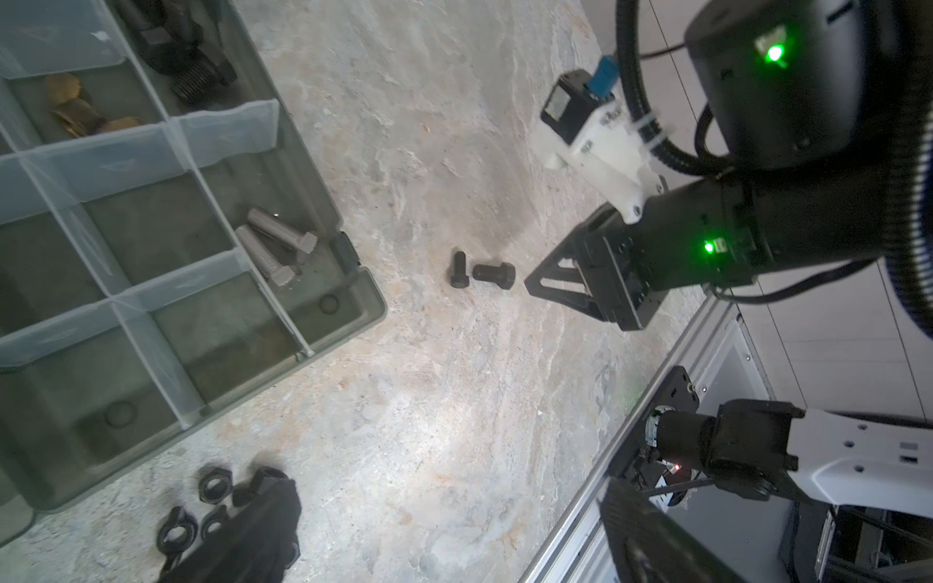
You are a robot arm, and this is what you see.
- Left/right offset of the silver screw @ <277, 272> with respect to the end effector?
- Maybe 12.2 cm left.
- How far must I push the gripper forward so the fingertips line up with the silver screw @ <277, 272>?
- 16.0 cm forward.
